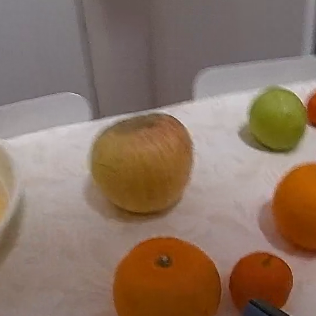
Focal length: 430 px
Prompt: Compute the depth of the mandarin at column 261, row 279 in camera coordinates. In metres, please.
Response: 0.22

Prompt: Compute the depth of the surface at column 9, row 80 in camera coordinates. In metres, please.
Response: 1.24

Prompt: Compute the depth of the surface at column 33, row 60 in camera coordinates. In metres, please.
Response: 1.23

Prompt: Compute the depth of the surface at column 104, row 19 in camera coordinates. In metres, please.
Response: 1.23

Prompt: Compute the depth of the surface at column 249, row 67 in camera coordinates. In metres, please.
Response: 0.42

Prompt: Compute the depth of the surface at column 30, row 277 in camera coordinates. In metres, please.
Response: 0.26

